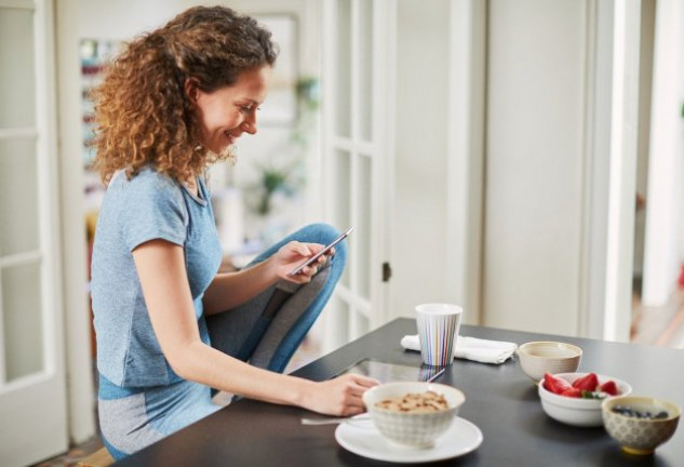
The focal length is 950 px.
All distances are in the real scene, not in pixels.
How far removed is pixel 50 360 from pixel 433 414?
2729mm

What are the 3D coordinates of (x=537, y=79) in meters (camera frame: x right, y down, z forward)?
(0.64, -0.51, 3.12)

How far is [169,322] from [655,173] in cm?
514

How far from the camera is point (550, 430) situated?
1513mm

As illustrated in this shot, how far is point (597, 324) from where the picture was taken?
3094mm

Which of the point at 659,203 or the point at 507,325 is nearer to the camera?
the point at 507,325

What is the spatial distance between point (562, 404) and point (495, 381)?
272mm

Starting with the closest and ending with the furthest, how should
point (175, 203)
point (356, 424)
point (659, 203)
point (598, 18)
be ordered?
point (356, 424) → point (175, 203) → point (598, 18) → point (659, 203)

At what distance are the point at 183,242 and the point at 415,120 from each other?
1.65 m

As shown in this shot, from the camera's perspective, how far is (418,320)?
188cm

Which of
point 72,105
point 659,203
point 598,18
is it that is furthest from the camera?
point 659,203

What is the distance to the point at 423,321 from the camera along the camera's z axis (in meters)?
1.86

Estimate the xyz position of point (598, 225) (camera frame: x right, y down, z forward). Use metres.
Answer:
(0.83, -0.03, 3.06)

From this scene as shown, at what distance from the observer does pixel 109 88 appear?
2027 mm

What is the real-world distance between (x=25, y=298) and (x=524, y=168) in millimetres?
1947

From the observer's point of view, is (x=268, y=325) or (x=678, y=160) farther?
(x=678, y=160)

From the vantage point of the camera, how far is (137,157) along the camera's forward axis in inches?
74.0

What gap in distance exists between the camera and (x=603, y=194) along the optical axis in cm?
303

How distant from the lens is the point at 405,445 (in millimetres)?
1411

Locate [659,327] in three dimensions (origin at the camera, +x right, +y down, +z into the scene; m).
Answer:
(1.92, 0.56, 5.71)

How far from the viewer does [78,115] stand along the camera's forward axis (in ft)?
12.3

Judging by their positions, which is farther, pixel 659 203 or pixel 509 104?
pixel 659 203

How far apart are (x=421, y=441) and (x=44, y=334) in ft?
8.84
